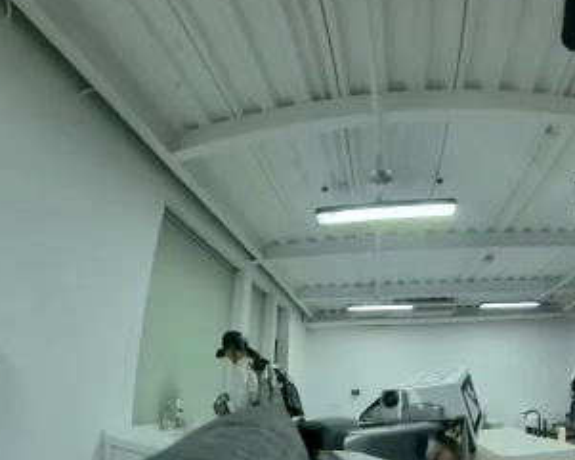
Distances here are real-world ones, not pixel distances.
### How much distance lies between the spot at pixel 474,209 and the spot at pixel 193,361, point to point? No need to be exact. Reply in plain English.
The straight-line distance between the spot at pixel 474,209 and the spot at pixel 193,361 is 11 ft.

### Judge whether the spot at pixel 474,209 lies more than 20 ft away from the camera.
no

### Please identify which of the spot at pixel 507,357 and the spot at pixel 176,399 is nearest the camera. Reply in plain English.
Weighing the spot at pixel 507,357 against the spot at pixel 176,399 for camera distance, the nearer is the spot at pixel 176,399.

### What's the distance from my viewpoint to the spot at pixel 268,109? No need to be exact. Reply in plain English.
The range from the camera to the spot at pixel 268,109 is 7 ft.

